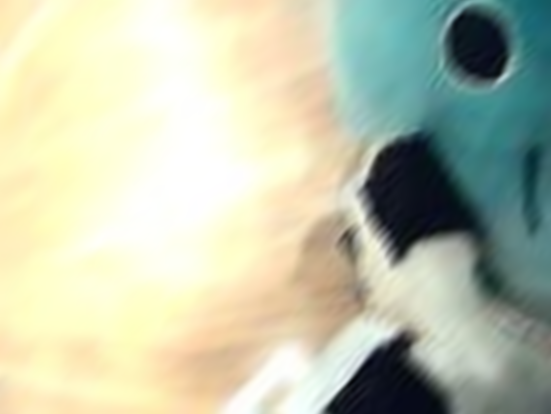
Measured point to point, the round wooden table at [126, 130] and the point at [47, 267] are 13 centimeters apart.
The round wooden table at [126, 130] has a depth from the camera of 14 centimeters.
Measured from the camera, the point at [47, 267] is 18 centimeters away.
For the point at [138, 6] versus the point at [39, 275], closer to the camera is the point at [138, 6].
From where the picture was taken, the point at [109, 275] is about 16 centimeters away.
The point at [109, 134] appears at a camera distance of 15 centimeters.
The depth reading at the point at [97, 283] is 17 centimeters.
